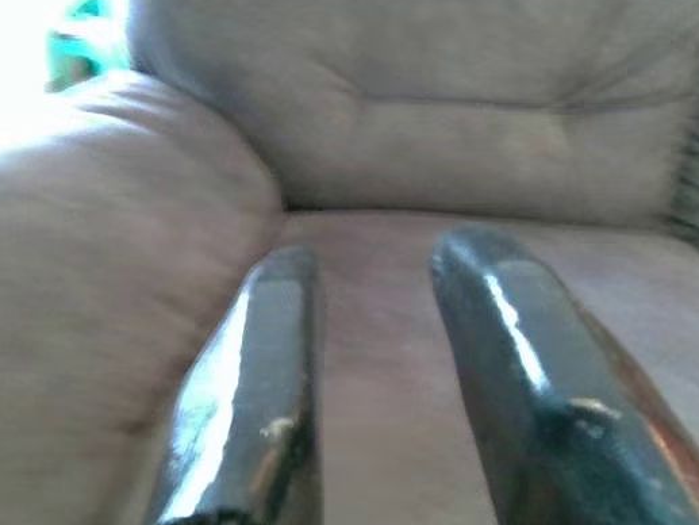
How far back from the lens is the spot at pixel (268,160) (centimeters)? -> 62.0
Determine whether the spot at pixel (42,241) is positioned at a distance of less than 60 centimeters from the camera. -> Yes.
What's the spatial distance between the spot at pixel (42,241) and the spot at pixel (15,134) (centimeters)? -> 15.9
